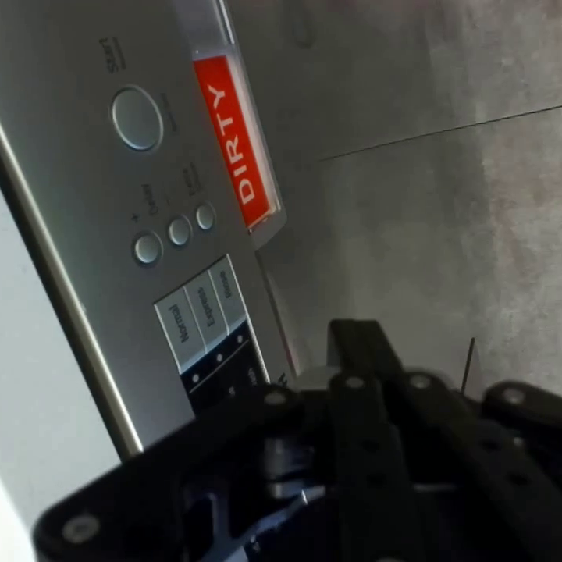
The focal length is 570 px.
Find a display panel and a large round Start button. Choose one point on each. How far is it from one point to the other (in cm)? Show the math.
Display panel: at (219, 375), depth ≈ 22.6 cm
Large round Start button: at (136, 118), depth ≈ 19.5 cm
Offset in the image plane ≈ 9.6 cm
Depth offset = 22.6 - 19.5 = 3.1 cm
Distance = √(offset in the image plane² + depth offset²) = √(9.6² + 3.1²) = 10.1 cm
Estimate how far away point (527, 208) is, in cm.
87.4
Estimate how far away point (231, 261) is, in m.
0.233
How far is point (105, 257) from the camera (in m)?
0.184
